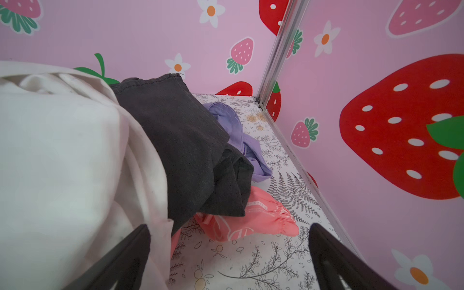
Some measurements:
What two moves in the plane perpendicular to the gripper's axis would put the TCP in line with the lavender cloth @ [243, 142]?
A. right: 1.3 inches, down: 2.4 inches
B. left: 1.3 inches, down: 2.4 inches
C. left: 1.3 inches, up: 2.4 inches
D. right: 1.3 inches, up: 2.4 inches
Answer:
A. right: 1.3 inches, down: 2.4 inches
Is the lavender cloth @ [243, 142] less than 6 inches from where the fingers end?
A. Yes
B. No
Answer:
B. No
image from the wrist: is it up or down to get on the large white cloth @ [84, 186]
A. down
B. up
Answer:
B. up
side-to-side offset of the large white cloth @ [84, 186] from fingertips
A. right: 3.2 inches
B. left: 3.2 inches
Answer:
B. left: 3.2 inches
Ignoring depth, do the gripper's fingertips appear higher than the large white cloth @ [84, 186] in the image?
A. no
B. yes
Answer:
A. no
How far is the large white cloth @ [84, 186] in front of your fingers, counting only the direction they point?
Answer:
0.5 inches
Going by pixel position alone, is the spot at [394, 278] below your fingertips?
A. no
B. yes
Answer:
B. yes
